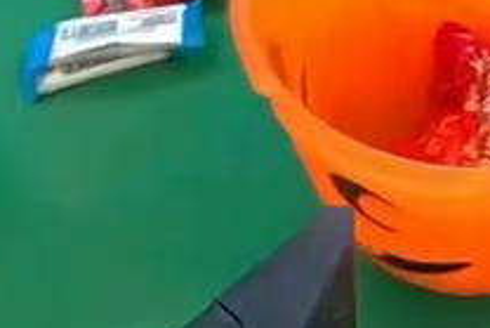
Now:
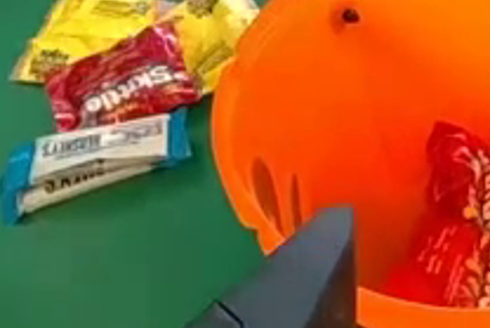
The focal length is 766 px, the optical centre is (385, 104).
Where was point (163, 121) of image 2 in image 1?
[178, 11]
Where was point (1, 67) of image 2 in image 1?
out of view
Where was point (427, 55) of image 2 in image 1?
out of view
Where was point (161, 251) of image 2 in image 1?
[174, 132]
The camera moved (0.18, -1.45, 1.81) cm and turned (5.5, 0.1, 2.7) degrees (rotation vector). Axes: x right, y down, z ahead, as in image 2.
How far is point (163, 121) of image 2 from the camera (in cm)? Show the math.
In image 1: (178, 11)
Lens distortion: small
Without the rotation = (178, 11) rotated by (-5.5, -0.1, -2.7) degrees = (175, 95)
Disparity in y = 95 - 121 = -26 px
Pixels from centre = 95 - 104 = -9 px
Depth = (focal length × move down - pixels from centre × move ahead) / disparity = (766 × (-1.45) - (-9) × 1.81) / (-26) = (-1110.7 - (-16.29)) / (-26) = -1094.41 / (-26) = 42.1 cm
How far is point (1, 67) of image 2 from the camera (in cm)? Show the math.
In image 1: out of view, so can't triangulate
Depth ≈ 47.7 cm
